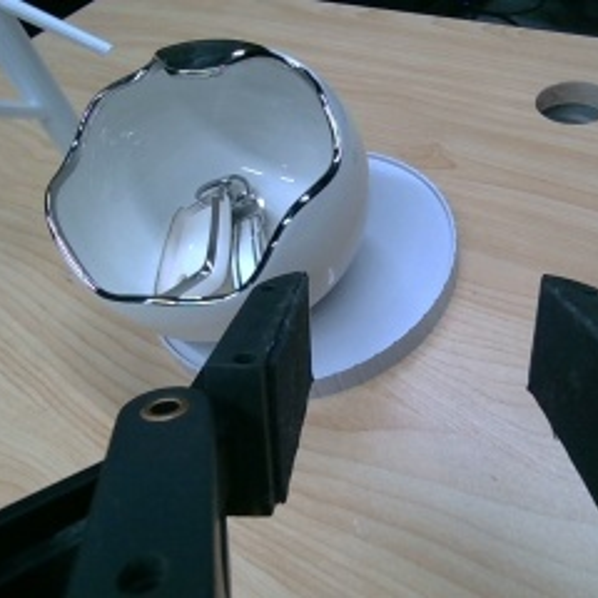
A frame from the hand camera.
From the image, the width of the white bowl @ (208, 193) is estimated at 14 cm.
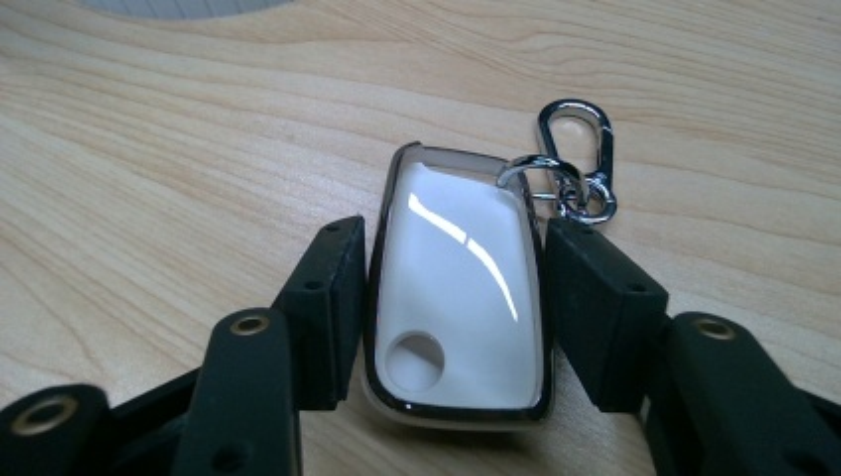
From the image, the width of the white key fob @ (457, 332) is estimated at 3 cm.
